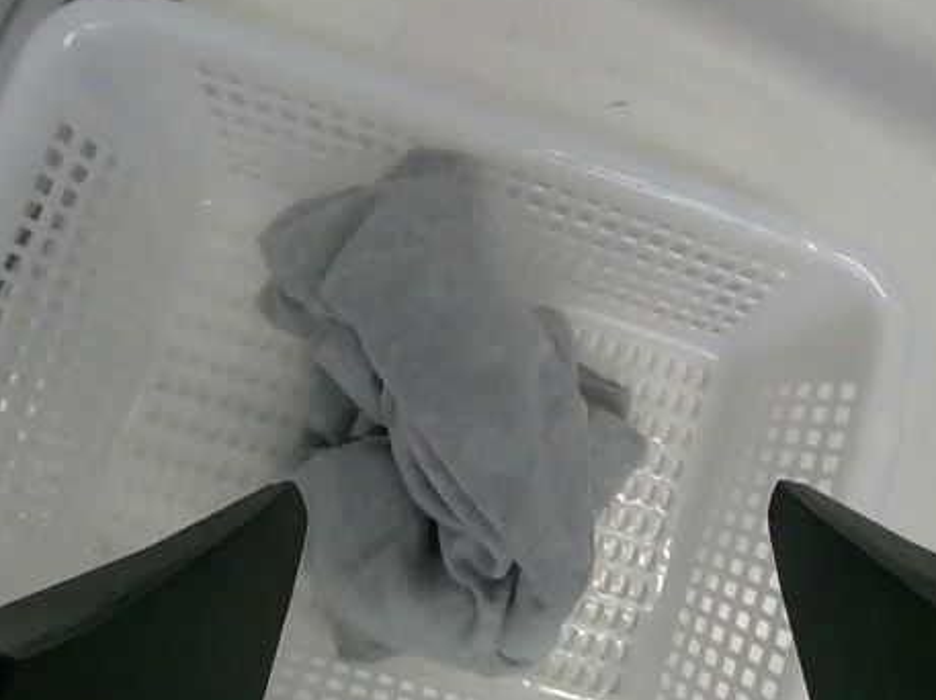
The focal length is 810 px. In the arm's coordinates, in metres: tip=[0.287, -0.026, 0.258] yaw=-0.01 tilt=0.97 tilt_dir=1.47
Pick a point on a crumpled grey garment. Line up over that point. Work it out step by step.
Crumpled grey garment: pixel (457, 436)
Where the gripper would land: (484, 483)
Gap right in the image ≈ -0.011 m
Gap up in the image ≈ 0.019 m
Image right, in the arm's axes = (cos(yaw), sin(yaw)) = (cos(-0.01), sin(-0.01)) = (1.000, -0.010)
Image up, in the arm's axes = (-sin(yaw), cos(yaw)) = (0.010, 1.000)
Move = gap right * image right + gap up * image up = -0.011 * (1.000, -0.010) + 0.019 * (0.010, 1.000) = (-0.011, 0.019) m
New position = tip + move = (0.287, -0.026) + (-0.011, 0.019) = (0.276, -0.007) m
Length of the move = sqrt((-0.011)^2 + 0.019^2) = 0.022 m
Already lined up (within 0.02 m)? 0.022 >= 0.02, so no
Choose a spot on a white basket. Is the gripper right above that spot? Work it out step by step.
White basket: pixel (846, 295)
Where the gripper would land: (484, 483)
Gap right in the image ≈ 0.144 m
Gap up in the image ≈ 0.075 m
Image right, in the arm's axes = (cos(yaw), sin(yaw)) = (cos(-0.01), sin(-0.01)) = (1.000, -0.010)
Image up, in the arm's axes = (-sin(yaw), cos(yaw)) = (0.010, 1.000)
Move = gap right * image right + gap up * image up = 0.144 * (1.000, -0.010) + 0.075 * (0.010, 1.000) = (0.145, 0.074) m
New position = tip + move = (0.287, -0.026) + (0.145, 0.074) = (0.432, 0.048) m
Length of the move = sqrt(0.145^2 + 0.074^2) = 0.163 m
Lined up (within 0.02 m)? 0.163 >= 0.02, so no
